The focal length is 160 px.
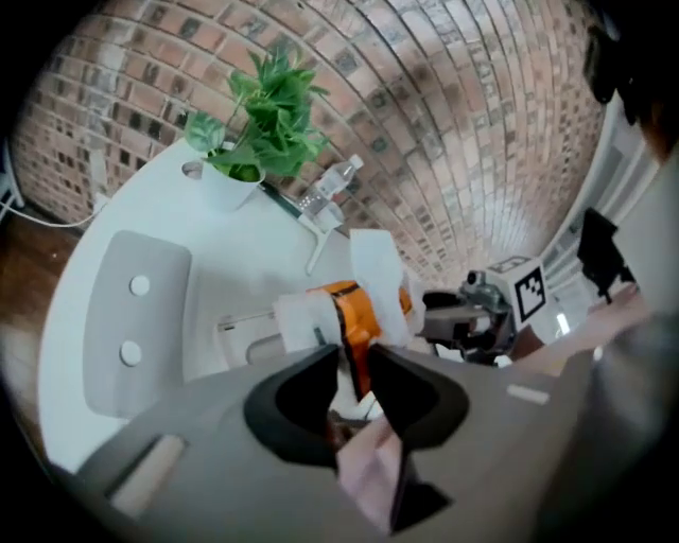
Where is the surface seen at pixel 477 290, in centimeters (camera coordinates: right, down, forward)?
(17.3, 2.6, 16.6)

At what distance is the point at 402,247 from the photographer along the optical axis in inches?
28.26

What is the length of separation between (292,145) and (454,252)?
0.992 meters

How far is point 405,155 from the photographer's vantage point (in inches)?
14.09

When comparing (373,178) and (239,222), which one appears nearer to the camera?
(239,222)

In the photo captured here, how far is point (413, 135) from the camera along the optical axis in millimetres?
309

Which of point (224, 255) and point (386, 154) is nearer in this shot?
point (224, 255)

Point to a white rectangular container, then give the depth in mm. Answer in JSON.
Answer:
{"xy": [240, 329], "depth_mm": 204}

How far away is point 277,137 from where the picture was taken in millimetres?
157

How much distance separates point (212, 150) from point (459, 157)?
0.601 metres

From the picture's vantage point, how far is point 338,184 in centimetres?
35.0

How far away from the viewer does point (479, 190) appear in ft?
1.511

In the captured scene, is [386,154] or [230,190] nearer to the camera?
[230,190]

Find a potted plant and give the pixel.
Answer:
(266, 123)

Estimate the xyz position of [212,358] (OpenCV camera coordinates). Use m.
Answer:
(-0.166, 0.115, 0.158)

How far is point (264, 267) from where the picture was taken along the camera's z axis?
0.282 meters

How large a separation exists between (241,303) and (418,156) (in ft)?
1.756

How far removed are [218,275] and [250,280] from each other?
0.055 metres

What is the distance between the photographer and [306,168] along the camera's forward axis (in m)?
0.365
